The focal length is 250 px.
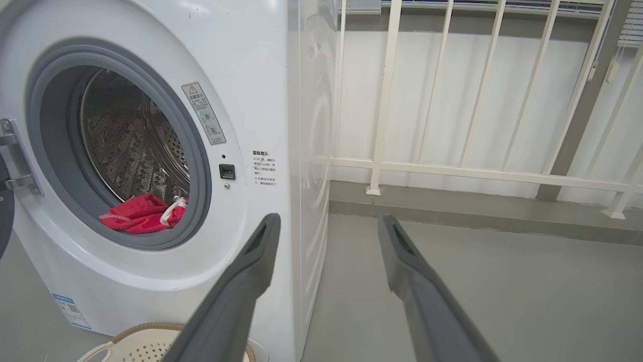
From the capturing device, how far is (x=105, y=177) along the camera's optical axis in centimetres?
52.1

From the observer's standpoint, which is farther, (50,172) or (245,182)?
(50,172)

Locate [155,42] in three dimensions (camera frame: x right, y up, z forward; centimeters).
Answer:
(-20.5, 19.6, 29.5)

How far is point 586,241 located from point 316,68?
56.84 inches

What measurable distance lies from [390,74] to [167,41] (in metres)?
0.98

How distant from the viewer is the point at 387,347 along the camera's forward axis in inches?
24.20

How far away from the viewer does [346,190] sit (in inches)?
52.18

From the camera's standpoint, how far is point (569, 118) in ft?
3.27

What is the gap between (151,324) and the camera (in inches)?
19.08

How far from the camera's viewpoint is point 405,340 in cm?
63.4

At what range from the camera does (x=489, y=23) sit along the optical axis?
3.361ft

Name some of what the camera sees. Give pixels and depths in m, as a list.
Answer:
- cream basket [135,344]: 0.478 m
- white washing machine [266,75]: 0.276 m
- white railing [452,166]: 1.270 m

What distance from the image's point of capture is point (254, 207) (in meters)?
0.35

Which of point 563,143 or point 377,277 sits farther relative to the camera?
point 563,143

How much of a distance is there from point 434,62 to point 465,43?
0.14m

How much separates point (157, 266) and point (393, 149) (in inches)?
45.58

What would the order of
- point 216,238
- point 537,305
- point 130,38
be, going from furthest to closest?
point 537,305 → point 216,238 → point 130,38

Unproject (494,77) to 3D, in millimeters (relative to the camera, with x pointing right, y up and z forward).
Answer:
(788, 560, 1089)
